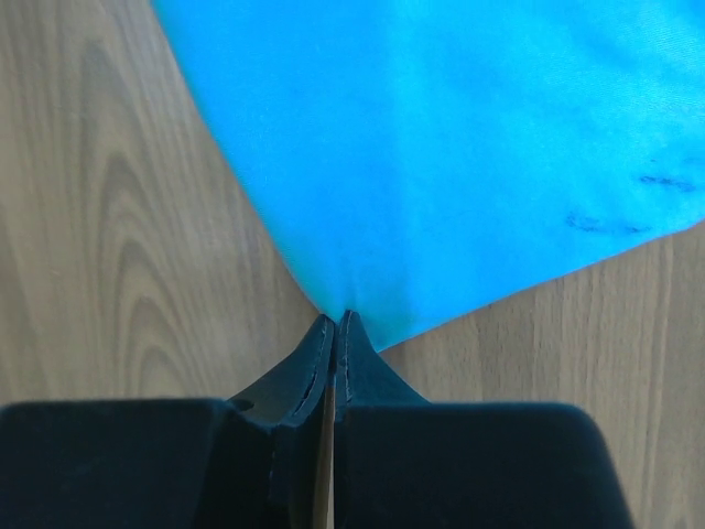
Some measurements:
Q1. Depth estimate for point (121, 317), please. Measure in cm. A rough figure will do.
A1. 16

Q2. Tell me the distance from the camera to point (84, 236). Measure in cm. A rough figure will do.
A2. 15

Q3. Is point (177, 260) at less than 8 centimeters from the camera? Yes or no?
A3. No.

Q4. Report the depth value at point (22, 268). Measure in cm. A rough figure will do.
A4. 16

Q5. what is distance of point (410, 112) to the camera
Measure in cm. A rough figure will do.
A5. 14

Q6. How far from the camera would you say point (423, 215) is in cm? A rough figure will do.
A6. 14

